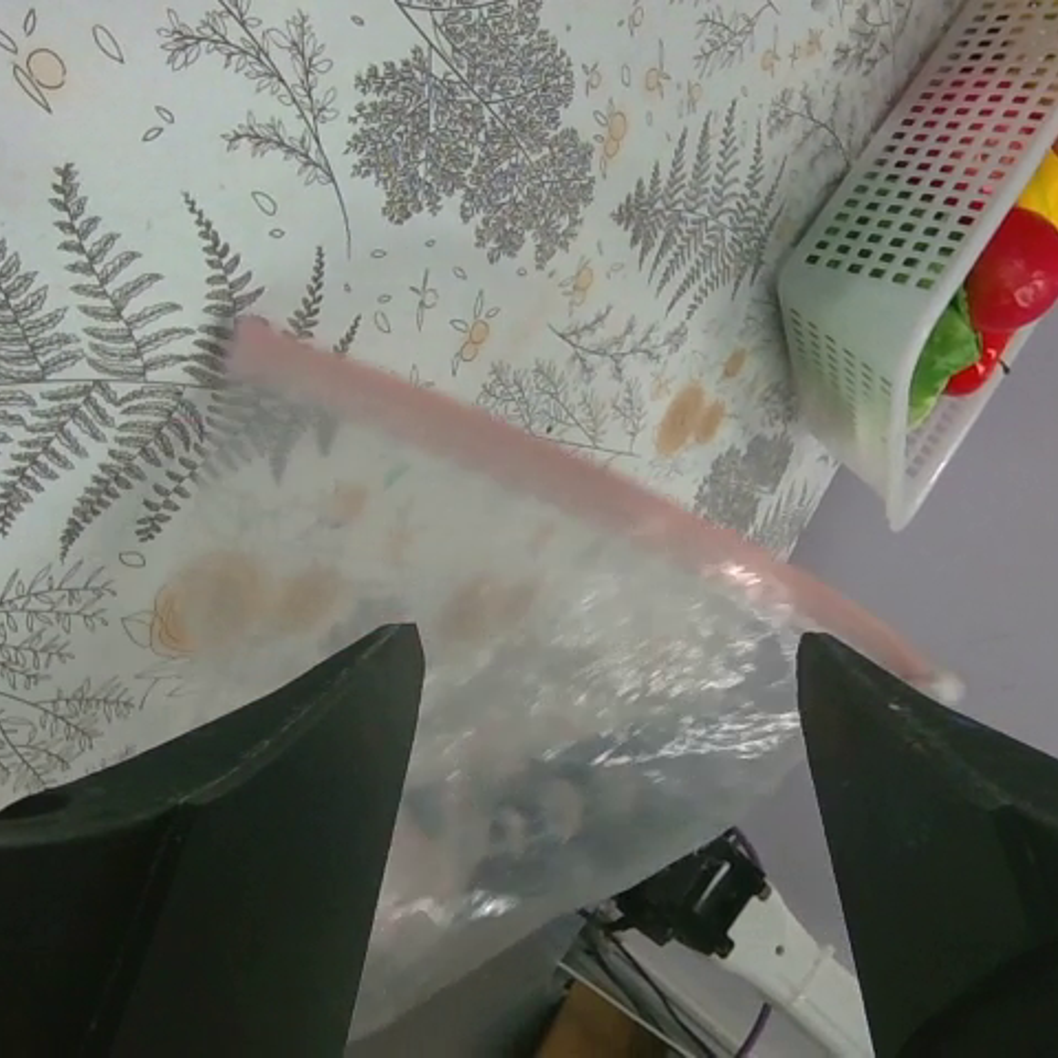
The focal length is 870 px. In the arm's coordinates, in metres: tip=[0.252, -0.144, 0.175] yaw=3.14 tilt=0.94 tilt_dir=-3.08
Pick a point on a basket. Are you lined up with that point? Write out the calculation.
Basket: at (887, 252)
Going straight down, the gripper lands at: (99, 332)
Gap right in the picture ≈ 0.356 m
Gap up in the picture ≈ -0.113 m, after correcting for the viewing angle (in raw pixels, the point is above the landing spot)
Picture right, in the arm's axes = (cos(yaw), sin(yaw)) = (cos(3.14), sin(3.14)) = (-1.000, 0.002)
Picture up, in the arm's axes = (-sin(yaw), cos(yaw)) = (-0.002, -1.000)
Move = gap right × picture right + gap up × picture up = 0.356 × (-1.000, 0.002) + (-0.113) × (-0.002, -1.000) = (-0.356, 0.114) m
Goal = tip + move = (0.252, -0.144) + (-0.356, 0.114) = (-0.104, -0.030) m
Length of the move = √((-0.356)² + 0.114²) = 0.374 m
Lined up (within 0.02 m)? 0.374 ≥ 0.02, so no
